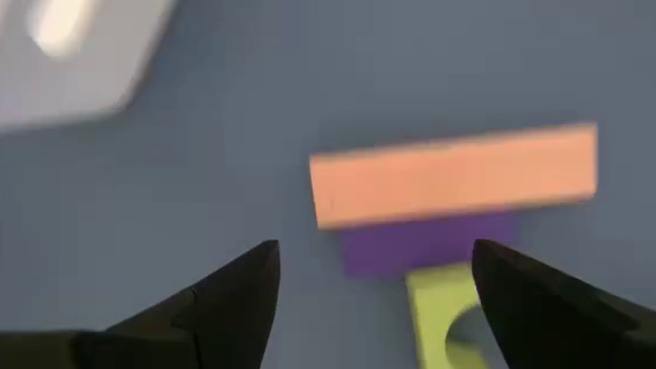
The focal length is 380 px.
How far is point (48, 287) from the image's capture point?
0.199 metres

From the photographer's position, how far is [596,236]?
17.9cm

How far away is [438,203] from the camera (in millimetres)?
168

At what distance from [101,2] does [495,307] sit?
6.11 inches

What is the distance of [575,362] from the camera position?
0.064 m

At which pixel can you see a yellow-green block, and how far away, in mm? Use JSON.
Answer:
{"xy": [432, 307], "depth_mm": 164}

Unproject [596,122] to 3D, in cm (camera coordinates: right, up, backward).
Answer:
(12.6, 2.9, -17.1)

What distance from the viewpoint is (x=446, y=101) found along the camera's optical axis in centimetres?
17.3

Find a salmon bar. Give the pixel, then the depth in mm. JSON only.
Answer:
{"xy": [453, 174], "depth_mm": 163}

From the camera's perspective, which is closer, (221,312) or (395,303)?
(221,312)

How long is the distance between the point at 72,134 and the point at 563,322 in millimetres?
211

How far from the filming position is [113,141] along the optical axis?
185 millimetres

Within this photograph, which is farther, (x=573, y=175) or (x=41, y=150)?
(x=41, y=150)

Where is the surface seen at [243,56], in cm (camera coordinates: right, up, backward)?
(-3.9, 5.9, -17.5)

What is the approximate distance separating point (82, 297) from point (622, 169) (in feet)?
0.920

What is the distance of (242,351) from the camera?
0.075 m

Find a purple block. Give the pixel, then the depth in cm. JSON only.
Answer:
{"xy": [431, 245], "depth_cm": 17.7}

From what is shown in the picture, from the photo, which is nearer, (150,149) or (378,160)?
(378,160)

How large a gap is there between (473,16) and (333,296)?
14.9cm

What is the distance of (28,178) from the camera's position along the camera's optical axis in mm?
190
